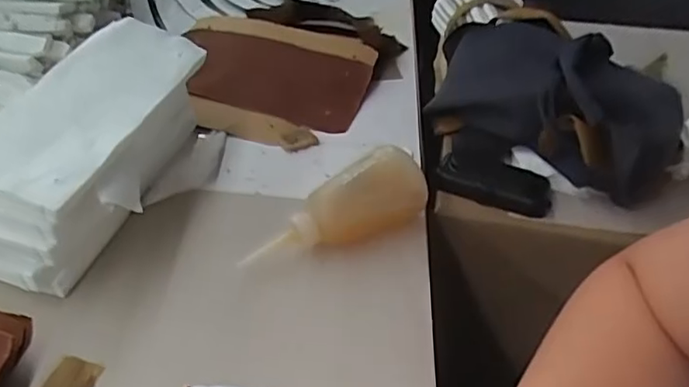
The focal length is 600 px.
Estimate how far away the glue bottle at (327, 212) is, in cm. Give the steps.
Edge pixels: (240, 267), (408, 152)
Physical size ~ 17.1 cm
Apparent size = sqrt((408 - 240)**2 + (267 - 152)**2) = 204 px
Distance = focal length * physical size / apparent size = 600 * 17.1 / 204 = 50.3 cm
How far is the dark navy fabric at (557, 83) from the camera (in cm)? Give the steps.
Edge pixels: (423, 112), (683, 112)
Physical size ~ 25.6 cm
Apparent size = 683 - 423 = 260 px
Distance = focal length * physical size / apparent size = 600 * 25.6 / 260 = 59.1 cm
